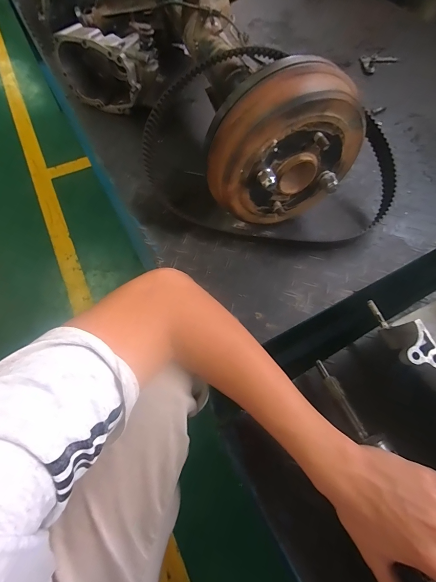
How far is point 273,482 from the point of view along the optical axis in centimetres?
34.5

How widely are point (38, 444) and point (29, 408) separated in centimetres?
2.3

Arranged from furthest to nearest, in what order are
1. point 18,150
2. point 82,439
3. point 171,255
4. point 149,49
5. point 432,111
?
point 18,150, point 432,111, point 149,49, point 171,255, point 82,439

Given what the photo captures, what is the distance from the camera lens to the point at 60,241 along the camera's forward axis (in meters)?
1.346

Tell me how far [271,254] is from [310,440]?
30.0 centimetres

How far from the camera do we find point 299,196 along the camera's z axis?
475 mm

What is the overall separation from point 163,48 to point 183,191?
48.4cm

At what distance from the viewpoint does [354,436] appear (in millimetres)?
350

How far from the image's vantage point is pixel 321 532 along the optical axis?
32.6 centimetres

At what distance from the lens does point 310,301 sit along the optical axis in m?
0.464

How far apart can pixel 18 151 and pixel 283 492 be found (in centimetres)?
192.8

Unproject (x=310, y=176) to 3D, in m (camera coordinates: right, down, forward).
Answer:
(0.135, -0.167, 0.440)

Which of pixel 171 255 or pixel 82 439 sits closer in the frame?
pixel 82 439

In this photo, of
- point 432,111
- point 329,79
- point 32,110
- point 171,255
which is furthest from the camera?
point 32,110

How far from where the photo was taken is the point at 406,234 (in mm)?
524

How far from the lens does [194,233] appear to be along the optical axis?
53.1 cm

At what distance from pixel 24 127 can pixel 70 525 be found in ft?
6.695

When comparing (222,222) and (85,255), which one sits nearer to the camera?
(222,222)

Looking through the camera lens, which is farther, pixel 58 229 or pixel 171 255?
pixel 58 229

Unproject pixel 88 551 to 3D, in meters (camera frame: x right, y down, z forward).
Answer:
(-0.135, 0.272, 0.313)

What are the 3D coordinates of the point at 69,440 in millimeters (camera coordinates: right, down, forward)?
(-98, 98, 197)

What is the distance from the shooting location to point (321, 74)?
351 millimetres

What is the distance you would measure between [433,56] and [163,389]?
3.557ft
